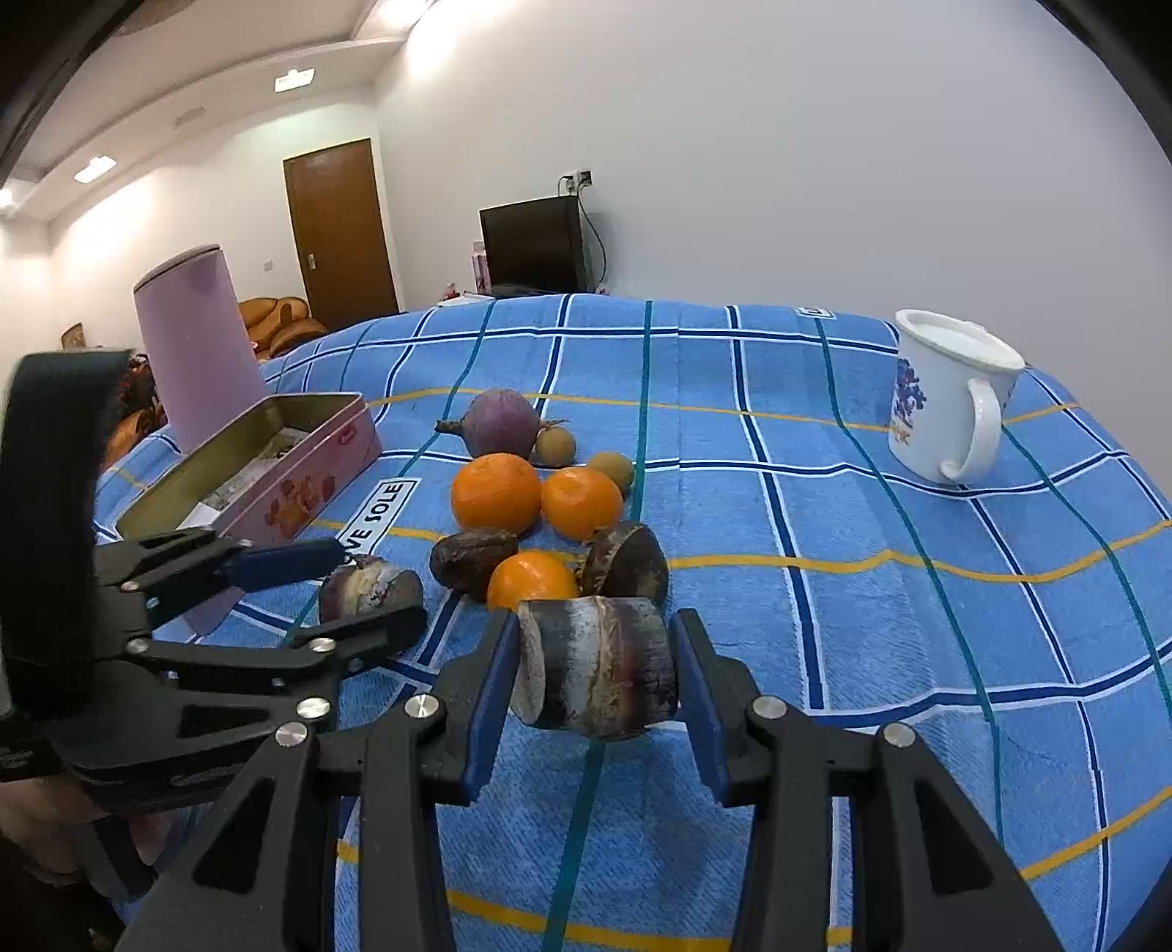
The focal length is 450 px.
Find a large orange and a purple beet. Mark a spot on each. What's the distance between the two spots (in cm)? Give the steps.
Large orange: at (498, 487), depth ≈ 21.3 cm
Purple beet: at (502, 421), depth ≈ 25.7 cm
Offset in the image plane ≈ 4.1 cm
Depth offset = 25.7 - 21.3 = 4.4 cm
Distance = √(offset in the image plane² + depth offset²) = √(4.1² + 4.4²) = 6.0 cm
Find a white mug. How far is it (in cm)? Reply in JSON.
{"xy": [954, 371], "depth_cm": 18.9}
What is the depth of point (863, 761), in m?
0.061
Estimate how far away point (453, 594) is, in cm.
19.6
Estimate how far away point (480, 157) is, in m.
1.924
